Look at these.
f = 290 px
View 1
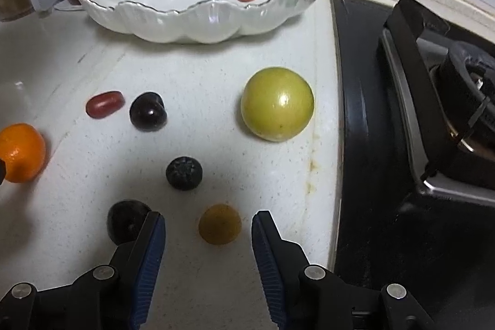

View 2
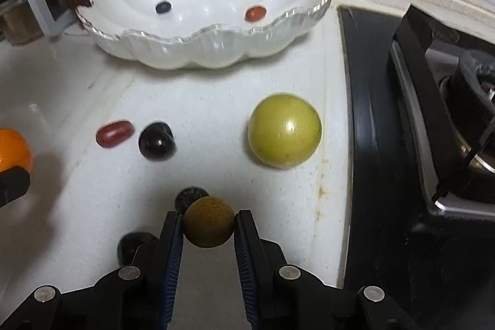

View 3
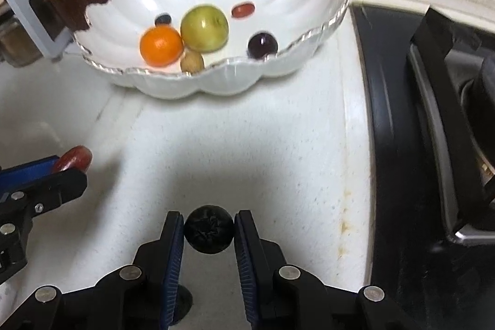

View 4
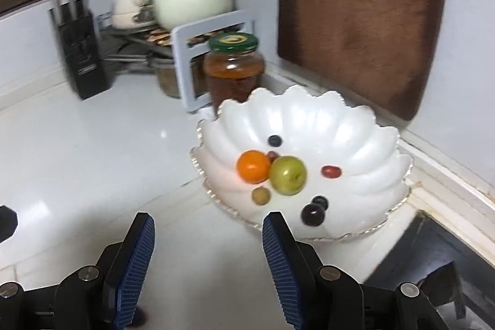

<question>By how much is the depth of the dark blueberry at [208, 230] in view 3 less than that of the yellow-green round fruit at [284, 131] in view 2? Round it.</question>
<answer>5 centimetres</answer>
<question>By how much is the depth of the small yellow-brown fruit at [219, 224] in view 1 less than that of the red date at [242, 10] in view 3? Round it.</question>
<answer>16 centimetres</answer>
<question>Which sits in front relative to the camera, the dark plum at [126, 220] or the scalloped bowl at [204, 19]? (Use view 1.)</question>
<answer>The dark plum</answer>
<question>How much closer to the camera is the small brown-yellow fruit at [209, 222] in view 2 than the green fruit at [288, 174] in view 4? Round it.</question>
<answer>22 centimetres</answer>
